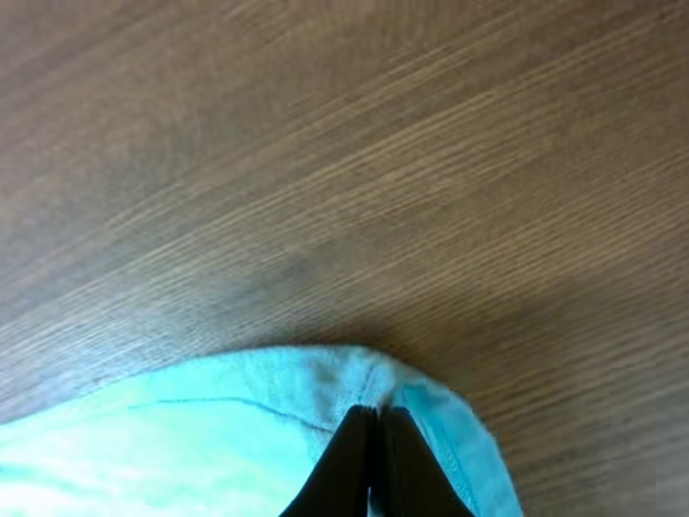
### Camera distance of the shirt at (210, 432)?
20.6 centimeters

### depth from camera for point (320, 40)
21.6 centimeters

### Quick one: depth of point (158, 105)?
24.1 centimeters

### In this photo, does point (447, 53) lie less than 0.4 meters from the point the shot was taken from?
yes

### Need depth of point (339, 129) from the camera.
20.8 centimeters

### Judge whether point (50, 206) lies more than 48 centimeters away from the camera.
no

